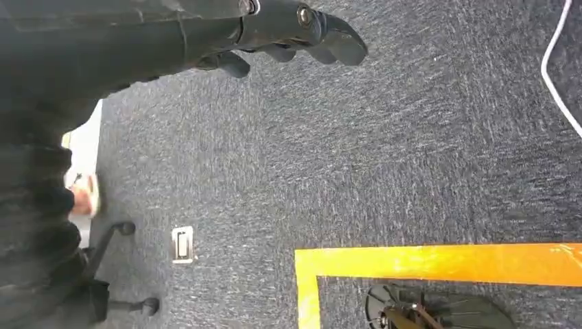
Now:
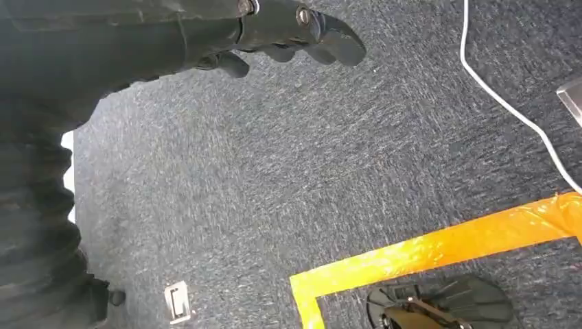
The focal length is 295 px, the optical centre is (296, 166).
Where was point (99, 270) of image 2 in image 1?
[114, 195]
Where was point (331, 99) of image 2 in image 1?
[379, 80]
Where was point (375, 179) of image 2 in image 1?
[405, 176]
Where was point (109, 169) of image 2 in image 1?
[136, 102]
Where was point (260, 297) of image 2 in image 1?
[262, 261]
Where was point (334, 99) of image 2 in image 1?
[382, 80]
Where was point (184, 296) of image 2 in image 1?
[190, 241]
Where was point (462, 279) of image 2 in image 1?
[473, 299]
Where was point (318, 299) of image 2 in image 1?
[319, 278]
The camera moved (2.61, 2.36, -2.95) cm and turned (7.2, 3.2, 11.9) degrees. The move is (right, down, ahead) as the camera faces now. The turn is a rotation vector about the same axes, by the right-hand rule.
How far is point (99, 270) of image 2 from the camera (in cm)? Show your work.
Same point in image 1: (114, 195)
Lens distortion: small
Corrected for the turn = (114, 195) rotated by (-7.2, -3.2, -11.9) degrees = (99, 276)
Disparity in y = 276 - 270 = 6 px, too small to triangulate
Depth ≈ 144.9 cm
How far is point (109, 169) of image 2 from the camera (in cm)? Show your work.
Same point in image 1: (136, 102)
Lens distortion: small
Corrected for the turn = (136, 102) rotated by (-7.2, -3.2, -11.9) degrees = (110, 175)
Disparity in y = 175 - 169 = 6 px, too small to triangulate
Depth ≈ 143.8 cm
